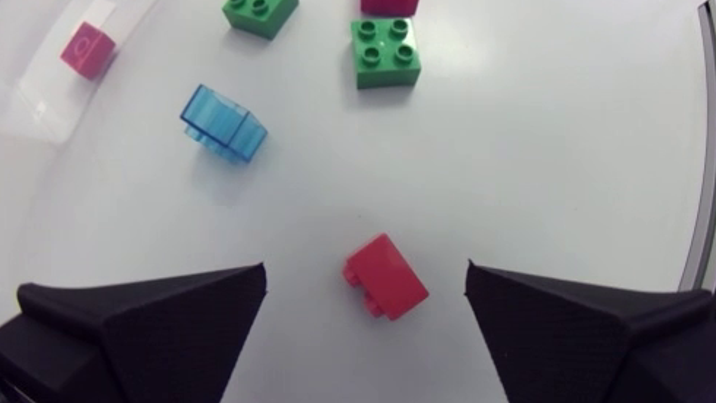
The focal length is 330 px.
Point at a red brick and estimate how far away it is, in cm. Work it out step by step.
Location: (386, 278)
Edge pixels: (363, 295), (407, 262)
Size in the image = √((407 − 363)² + (295 − 262)²) = 55 px
True size ≈ 2.2 cm
Distance = focal length × true size / size in the image = 330 × 2.2 / 55 = 13.2 cm
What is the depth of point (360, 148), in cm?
16.5
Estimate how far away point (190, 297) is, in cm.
6.3
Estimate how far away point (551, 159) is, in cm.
16.8
